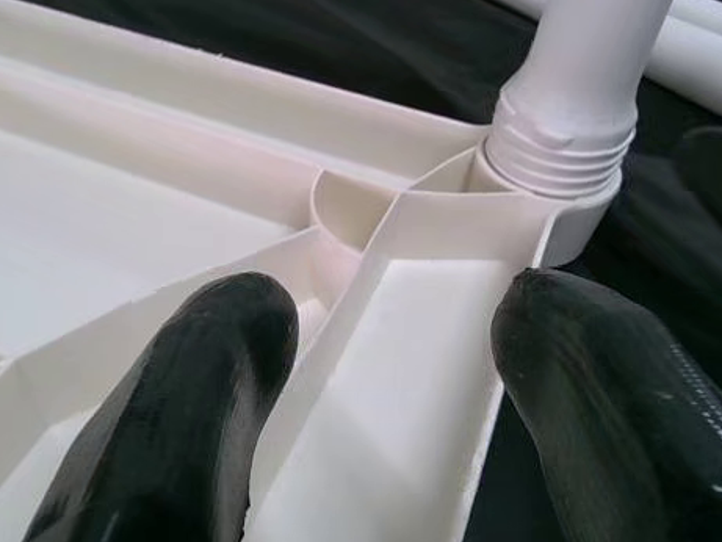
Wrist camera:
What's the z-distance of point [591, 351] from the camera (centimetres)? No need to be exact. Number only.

7

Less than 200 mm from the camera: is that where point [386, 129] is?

no

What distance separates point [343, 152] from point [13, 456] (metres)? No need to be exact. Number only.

0.16

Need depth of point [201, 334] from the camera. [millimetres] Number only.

74

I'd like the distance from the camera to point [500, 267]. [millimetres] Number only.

230

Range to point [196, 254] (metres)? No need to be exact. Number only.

0.22

